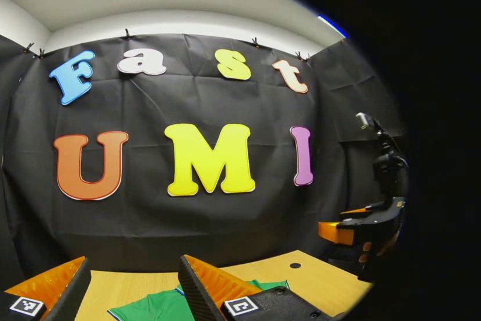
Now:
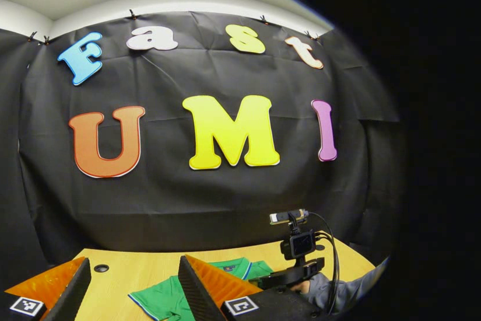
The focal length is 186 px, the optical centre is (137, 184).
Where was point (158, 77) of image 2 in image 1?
[143, 103]
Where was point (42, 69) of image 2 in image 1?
[33, 84]
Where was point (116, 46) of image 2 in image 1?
[107, 67]
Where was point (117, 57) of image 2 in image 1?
[106, 79]
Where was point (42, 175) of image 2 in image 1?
[23, 192]
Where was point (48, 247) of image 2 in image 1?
[26, 263]
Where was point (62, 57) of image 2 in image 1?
[53, 74]
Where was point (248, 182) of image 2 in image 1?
[223, 208]
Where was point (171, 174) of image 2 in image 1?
[150, 200]
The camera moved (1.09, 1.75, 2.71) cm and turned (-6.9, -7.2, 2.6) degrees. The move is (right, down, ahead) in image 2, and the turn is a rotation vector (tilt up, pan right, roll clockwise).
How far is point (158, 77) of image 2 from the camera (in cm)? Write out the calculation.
Same point in image 1: (143, 103)
Lens distortion: too large to triangulate
Depth ≈ 66.4 cm
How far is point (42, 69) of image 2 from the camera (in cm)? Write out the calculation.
Same point in image 1: (33, 84)
Lens distortion: too large to triangulate
Depth ≈ 70.9 cm
